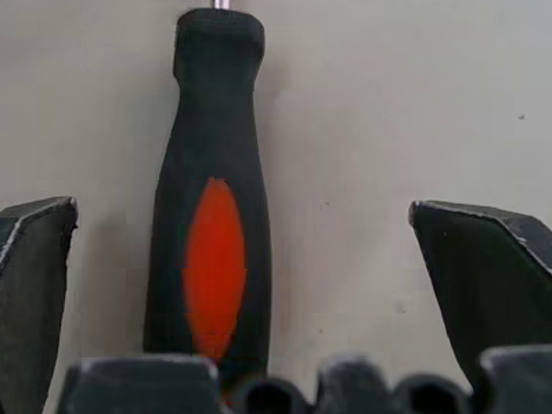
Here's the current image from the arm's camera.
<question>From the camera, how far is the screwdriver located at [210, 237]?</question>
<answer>0.101 m</answer>
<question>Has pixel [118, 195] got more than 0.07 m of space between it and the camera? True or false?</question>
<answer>true</answer>
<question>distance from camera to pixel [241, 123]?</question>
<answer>0.115 m</answer>
